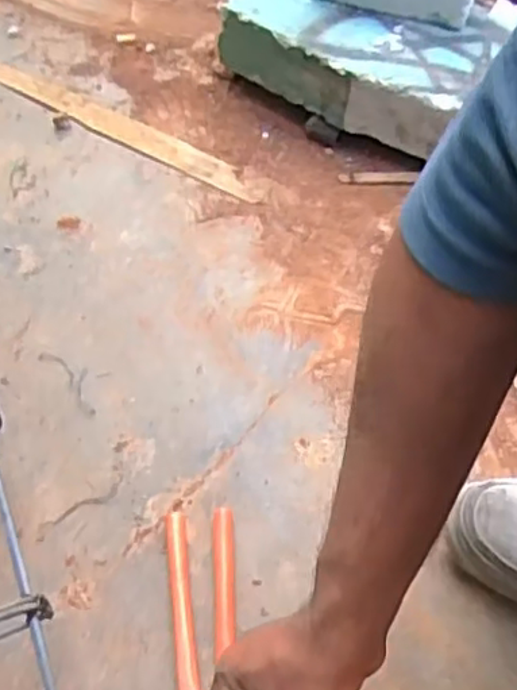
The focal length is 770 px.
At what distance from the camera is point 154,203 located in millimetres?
905

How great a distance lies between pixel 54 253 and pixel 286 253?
25.6 centimetres

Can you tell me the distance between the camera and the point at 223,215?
2.926 ft

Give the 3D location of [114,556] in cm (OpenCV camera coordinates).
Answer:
(-12.8, 18.7, 66.3)

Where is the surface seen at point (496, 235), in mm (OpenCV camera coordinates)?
(109, -49, 358)

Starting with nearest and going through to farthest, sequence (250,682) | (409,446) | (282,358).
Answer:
(409,446) → (250,682) → (282,358)

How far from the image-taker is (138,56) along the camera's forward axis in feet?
3.50

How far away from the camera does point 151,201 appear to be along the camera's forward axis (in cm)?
90.8

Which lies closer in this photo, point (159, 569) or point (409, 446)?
point (409, 446)

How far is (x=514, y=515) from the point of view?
0.62 meters

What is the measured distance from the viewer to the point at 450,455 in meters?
0.42

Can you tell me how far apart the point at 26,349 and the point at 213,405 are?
0.679 feet

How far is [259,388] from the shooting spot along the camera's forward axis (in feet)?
2.47

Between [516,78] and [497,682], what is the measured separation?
0.47 m

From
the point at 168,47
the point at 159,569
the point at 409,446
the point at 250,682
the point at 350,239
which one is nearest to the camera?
the point at 409,446

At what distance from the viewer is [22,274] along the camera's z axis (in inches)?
33.54

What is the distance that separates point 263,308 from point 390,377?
421 millimetres

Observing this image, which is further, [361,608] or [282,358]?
[282,358]

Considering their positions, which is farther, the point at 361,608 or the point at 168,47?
the point at 168,47

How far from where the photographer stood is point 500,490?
0.64 m

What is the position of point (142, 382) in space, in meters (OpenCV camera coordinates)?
(-0.115, 0.039, 0.763)

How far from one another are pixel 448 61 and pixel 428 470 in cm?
61.9

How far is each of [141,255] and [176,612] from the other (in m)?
0.41
